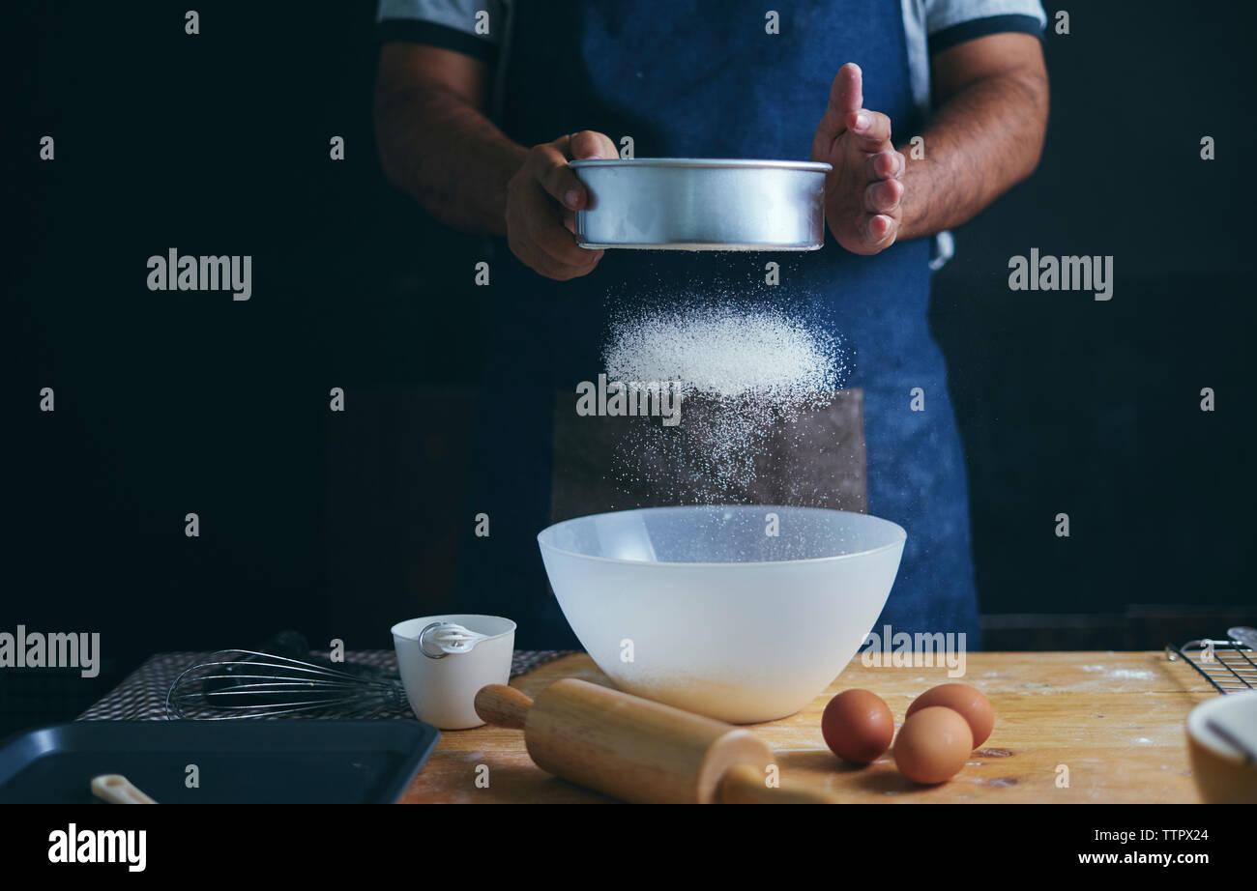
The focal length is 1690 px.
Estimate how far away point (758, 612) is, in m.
1.123
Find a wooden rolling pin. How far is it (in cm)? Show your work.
Pixel: (639, 745)
Edges: (476, 703), (833, 798)
Span in pixels = √((833 − 476)² + (798 − 703)²) = 369 px
Actual span ≈ 22.4 cm
Depth = focal length × actual span / span in pixels = 1690 × 22.4 / 369 = 102.6 cm
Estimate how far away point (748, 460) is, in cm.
162.4
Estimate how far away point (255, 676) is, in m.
1.206
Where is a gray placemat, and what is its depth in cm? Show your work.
Pixel: (170, 665)
Edges: (79, 718), (570, 649)
Span in pixels = √((570 − 79)² + (718 − 649)²) = 496 px
Actual span ≈ 37.4 cm
Depth = focal length × actual span / span in pixels = 1690 × 37.4 / 496 = 127.4 cm
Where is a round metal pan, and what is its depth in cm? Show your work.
Pixel: (702, 204)
Edges: (578, 212), (822, 206)
Span in pixels = √((822 − 578)² + (212 − 206)²) = 244 px
Actual span ≈ 16.5 cm
Depth = focal length × actual span / span in pixels = 1690 × 16.5 / 244 = 114.3 cm
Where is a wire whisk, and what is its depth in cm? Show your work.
Pixel: (279, 687)
Edges: (171, 687), (405, 693)
Span in pixels = √((405 − 171)² + (693 − 687)²) = 234 px
Actual span ≈ 17.2 cm
Depth = focal length × actual span / span in pixels = 1690 × 17.2 / 234 = 124.2 cm
